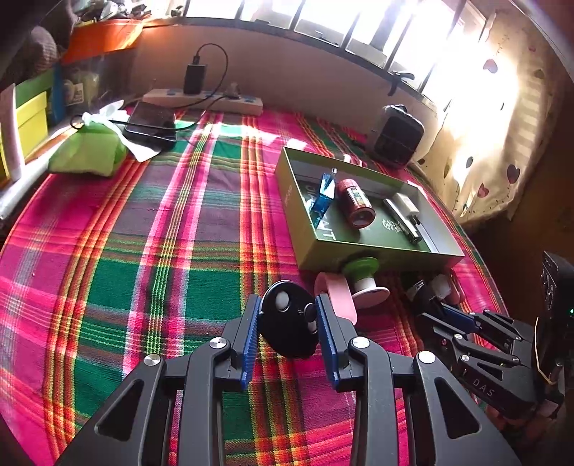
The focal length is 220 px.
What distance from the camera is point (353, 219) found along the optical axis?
0.728 feet

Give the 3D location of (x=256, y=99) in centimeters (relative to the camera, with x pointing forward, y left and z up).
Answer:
(41.2, 6.6, 32.0)

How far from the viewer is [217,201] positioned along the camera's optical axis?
0.200 m

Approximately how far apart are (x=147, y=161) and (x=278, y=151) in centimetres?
18.5

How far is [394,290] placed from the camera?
7.75 inches

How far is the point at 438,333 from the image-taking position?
0.144 meters

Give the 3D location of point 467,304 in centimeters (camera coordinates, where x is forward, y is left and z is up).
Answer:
(22.3, -25.2, -8.5)

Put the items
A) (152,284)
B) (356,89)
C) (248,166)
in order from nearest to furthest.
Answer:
(152,284)
(248,166)
(356,89)

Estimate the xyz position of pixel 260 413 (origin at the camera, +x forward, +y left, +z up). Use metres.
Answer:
(0.100, 0.015, -0.098)

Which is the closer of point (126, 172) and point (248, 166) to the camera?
point (126, 172)

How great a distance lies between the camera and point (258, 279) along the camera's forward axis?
0.160m

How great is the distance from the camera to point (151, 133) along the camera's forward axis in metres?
0.212

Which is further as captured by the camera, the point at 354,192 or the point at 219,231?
the point at 354,192

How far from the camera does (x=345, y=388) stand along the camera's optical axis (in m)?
0.065

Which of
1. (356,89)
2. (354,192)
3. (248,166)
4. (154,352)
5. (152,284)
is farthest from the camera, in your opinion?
(356,89)

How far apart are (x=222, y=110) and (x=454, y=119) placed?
66.6 centimetres

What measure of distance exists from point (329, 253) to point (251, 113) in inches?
14.65

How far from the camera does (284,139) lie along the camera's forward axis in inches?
13.24

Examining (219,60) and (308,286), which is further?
(219,60)

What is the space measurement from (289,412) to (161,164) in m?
0.262

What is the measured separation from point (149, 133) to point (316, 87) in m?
0.447

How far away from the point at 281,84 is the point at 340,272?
0.508 m

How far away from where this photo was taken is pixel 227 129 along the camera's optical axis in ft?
1.020
